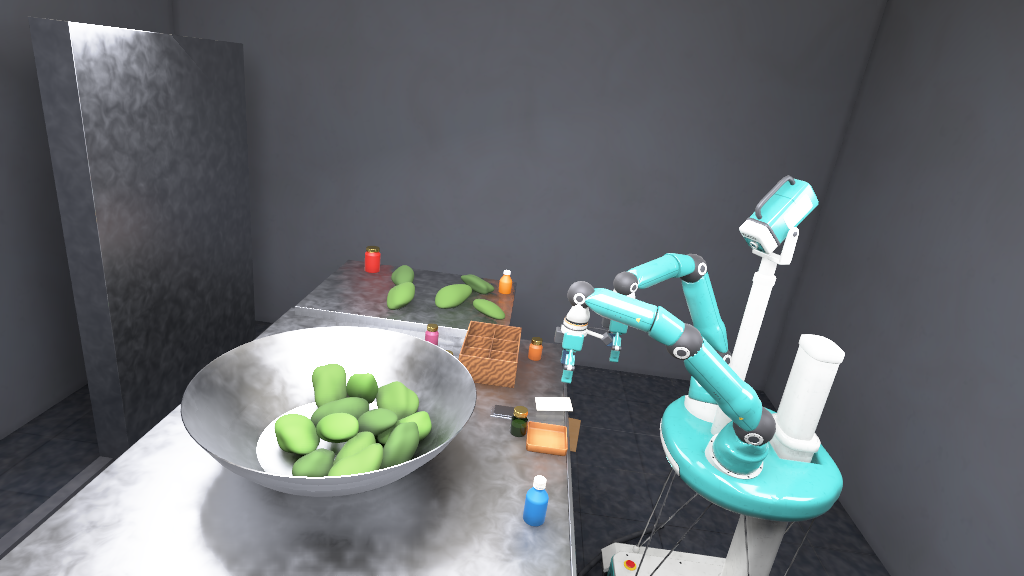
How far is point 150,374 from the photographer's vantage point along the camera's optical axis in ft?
8.32

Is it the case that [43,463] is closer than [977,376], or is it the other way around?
[977,376]

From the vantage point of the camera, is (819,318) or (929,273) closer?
(929,273)

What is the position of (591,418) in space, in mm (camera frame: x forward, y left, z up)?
(3387, -479, -787)

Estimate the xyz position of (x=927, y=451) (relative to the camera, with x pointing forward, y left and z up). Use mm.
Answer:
(2376, -1757, -691)

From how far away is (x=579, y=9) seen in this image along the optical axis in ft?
10.61

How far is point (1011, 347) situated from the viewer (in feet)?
6.70

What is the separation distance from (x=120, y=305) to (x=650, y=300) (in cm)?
295.6

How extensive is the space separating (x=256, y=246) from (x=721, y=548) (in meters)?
3.34

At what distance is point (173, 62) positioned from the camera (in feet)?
7.89

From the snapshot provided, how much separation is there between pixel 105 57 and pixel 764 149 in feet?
10.89

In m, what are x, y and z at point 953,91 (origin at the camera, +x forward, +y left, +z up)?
(2.511, -1.973, 0.878)

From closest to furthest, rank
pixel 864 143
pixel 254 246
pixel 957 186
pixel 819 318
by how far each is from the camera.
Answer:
pixel 957 186 → pixel 864 143 → pixel 819 318 → pixel 254 246

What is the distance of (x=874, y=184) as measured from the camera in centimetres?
300.5

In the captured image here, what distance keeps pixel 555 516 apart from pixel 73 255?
2.05 meters

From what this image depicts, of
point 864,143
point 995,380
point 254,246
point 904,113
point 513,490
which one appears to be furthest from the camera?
point 254,246

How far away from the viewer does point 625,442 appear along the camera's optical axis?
3197 mm

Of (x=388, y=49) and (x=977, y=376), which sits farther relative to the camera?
(x=388, y=49)

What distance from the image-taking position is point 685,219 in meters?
3.61

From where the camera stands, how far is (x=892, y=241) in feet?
9.16

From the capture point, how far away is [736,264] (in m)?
3.69

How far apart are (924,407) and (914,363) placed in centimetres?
20.3

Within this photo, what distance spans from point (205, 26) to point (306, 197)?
114.4cm
